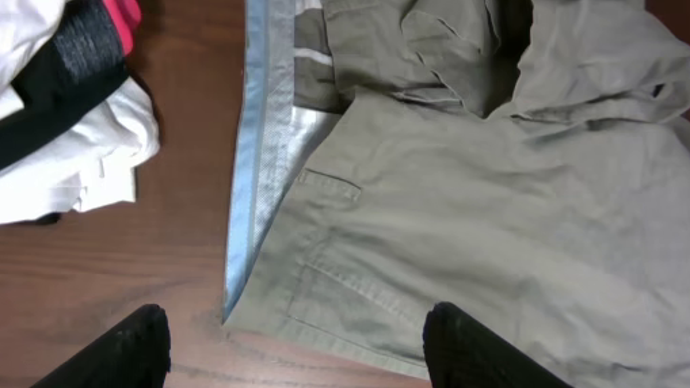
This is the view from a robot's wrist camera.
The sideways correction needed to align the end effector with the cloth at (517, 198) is 0.187 m to the right.
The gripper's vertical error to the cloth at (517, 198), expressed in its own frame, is 0.115 m down.
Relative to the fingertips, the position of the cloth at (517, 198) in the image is higher.
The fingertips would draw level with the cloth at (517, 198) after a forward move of 0.257 m.
